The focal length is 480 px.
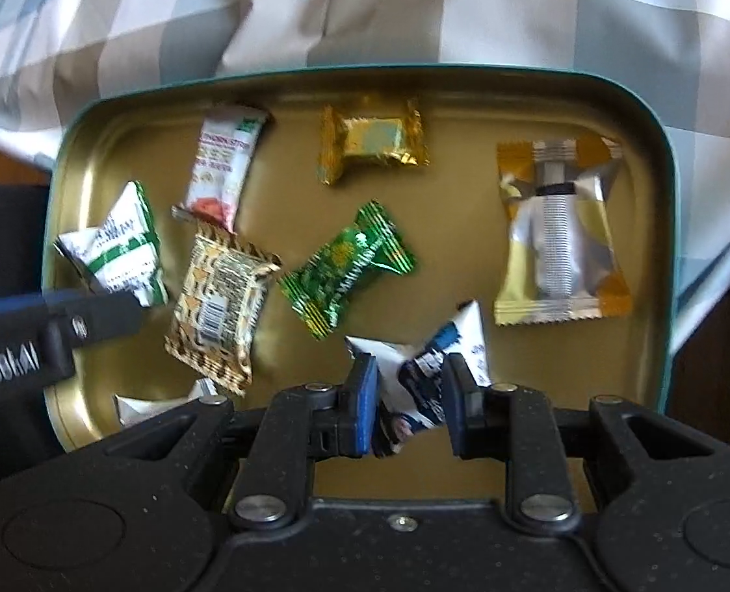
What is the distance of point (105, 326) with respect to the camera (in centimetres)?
14.8

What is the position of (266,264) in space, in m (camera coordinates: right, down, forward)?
(-0.045, -0.014, 0.220)

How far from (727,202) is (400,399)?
0.171 metres

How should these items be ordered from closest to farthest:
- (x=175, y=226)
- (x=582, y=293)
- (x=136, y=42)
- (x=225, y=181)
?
(x=582, y=293)
(x=225, y=181)
(x=175, y=226)
(x=136, y=42)

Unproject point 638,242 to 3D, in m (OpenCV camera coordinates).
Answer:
(0.111, -0.020, 0.175)

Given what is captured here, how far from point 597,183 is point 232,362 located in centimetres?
18.0

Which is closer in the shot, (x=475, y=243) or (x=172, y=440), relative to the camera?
(x=172, y=440)

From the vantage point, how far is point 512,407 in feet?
0.294

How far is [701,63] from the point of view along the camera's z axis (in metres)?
0.172

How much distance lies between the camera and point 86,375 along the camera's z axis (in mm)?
270

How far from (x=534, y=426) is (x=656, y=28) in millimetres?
212

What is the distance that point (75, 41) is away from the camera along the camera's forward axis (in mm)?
302

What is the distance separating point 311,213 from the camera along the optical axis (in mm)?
226

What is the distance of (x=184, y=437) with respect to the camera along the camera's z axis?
0.080 metres

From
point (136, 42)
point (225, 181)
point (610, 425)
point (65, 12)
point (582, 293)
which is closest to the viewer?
point (610, 425)

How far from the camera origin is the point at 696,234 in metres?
0.180

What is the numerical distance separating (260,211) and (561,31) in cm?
17.3

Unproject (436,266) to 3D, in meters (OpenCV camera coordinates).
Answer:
(0.031, -0.013, 0.208)

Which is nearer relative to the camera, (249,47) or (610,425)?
(610,425)

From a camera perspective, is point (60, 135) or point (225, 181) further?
point (60, 135)

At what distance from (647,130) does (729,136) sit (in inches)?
2.70

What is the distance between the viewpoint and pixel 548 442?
0.073 meters

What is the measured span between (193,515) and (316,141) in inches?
7.73
